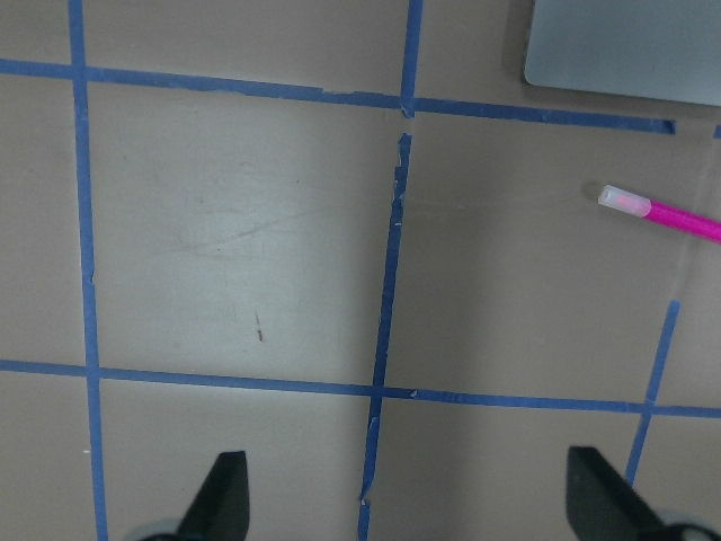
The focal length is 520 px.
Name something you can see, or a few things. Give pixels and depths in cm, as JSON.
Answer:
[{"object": "pen", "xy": [658, 210], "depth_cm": 40.8}]

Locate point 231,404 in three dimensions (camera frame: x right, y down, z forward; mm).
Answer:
(-115, 115, 457)

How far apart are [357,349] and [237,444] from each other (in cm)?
14.1

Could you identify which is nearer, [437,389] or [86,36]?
[86,36]

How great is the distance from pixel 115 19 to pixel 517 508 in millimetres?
531

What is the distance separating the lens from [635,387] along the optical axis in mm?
461

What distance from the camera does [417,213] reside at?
16.32 inches

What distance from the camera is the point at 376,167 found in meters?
0.404

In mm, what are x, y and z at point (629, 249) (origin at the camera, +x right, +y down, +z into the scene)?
(217, -19, 427)

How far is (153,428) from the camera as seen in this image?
0.462 metres

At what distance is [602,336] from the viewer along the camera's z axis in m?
0.447

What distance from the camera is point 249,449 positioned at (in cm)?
46.9

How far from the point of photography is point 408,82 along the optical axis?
1.272ft

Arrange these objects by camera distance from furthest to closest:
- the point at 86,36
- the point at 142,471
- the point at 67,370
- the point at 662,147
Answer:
the point at 142,471
the point at 67,370
the point at 662,147
the point at 86,36

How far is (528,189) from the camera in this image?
412 millimetres

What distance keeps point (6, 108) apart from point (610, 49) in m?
0.444

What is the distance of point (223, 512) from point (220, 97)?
0.333m

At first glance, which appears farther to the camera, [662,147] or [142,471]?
[142,471]
